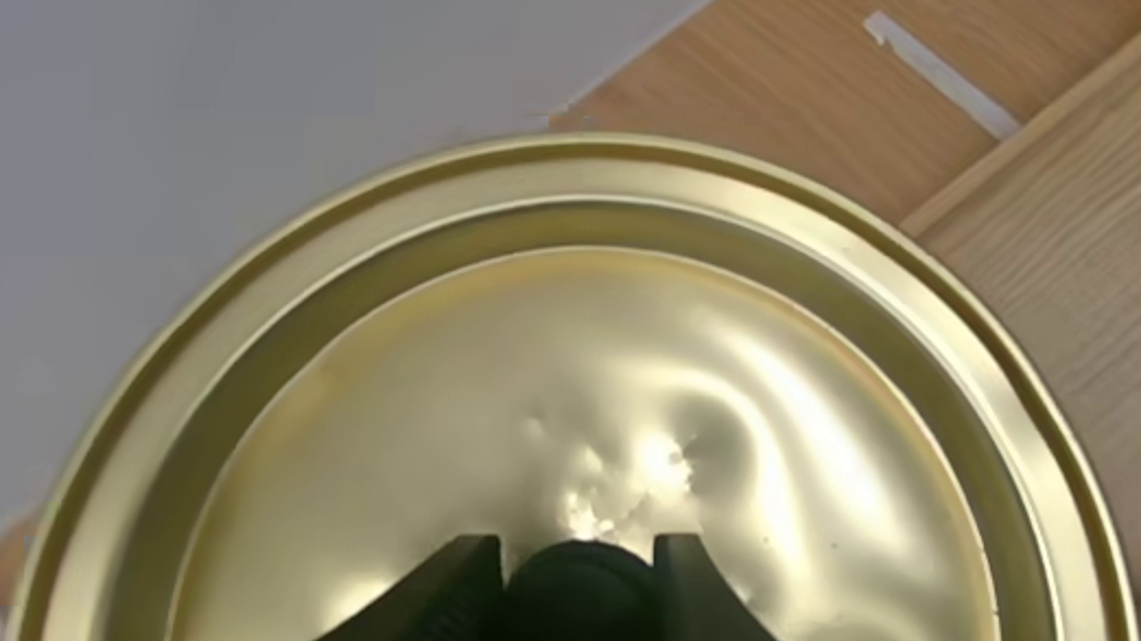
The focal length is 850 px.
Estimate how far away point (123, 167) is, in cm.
40.1
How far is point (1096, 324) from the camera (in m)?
0.32
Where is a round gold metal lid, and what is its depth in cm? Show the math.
Pixel: (621, 340)
Opposite edges: (95, 430), (1111, 532)
Size in pixels = sqrt((1111 - 95)^2 + (532 - 430)^2) = 1021 px
Actual size: about 16.2 cm
Distance = focal length * actual size / size in pixels = 850 * 16.2 / 1021 = 13.5 cm
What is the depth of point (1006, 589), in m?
0.14
